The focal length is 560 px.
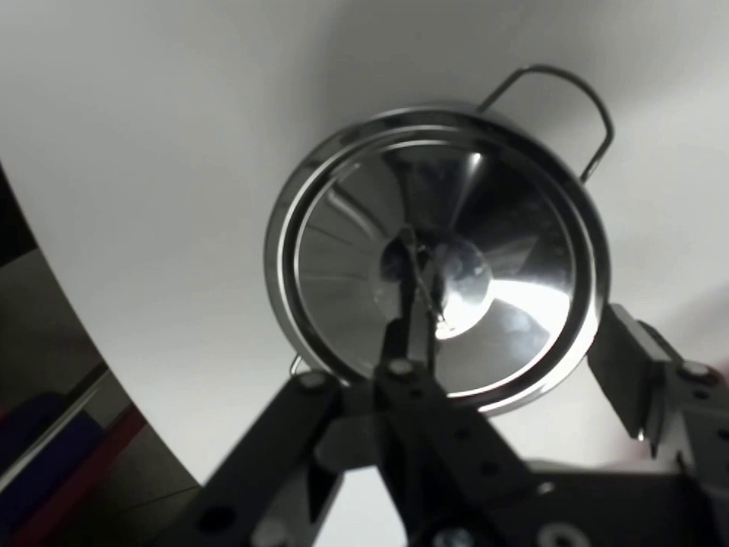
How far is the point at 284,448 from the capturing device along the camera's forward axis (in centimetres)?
9.9

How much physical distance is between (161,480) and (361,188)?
1459 millimetres

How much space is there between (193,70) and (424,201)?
12.3cm

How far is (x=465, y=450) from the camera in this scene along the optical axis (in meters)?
0.091

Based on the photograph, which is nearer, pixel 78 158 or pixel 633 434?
pixel 633 434

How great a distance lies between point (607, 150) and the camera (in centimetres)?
20.3

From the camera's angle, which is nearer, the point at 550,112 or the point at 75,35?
the point at 550,112

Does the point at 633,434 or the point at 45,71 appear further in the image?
the point at 45,71

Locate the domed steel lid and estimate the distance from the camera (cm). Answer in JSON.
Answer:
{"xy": [471, 266], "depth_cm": 15.2}

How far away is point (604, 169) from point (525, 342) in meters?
0.089

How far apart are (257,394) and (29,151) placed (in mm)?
145

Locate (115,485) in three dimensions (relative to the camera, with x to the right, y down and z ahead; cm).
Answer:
(-62.2, 53.3, 145.1)

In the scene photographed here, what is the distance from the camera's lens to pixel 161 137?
23.3 centimetres

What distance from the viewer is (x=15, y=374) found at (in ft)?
4.610

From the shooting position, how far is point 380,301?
0.161 m

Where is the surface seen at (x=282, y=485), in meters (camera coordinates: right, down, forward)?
(-0.013, 0.034, 0.090)

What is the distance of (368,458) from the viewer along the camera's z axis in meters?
0.118

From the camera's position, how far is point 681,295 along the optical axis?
22.1 centimetres

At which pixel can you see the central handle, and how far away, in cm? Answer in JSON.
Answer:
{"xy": [420, 278], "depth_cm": 15.1}
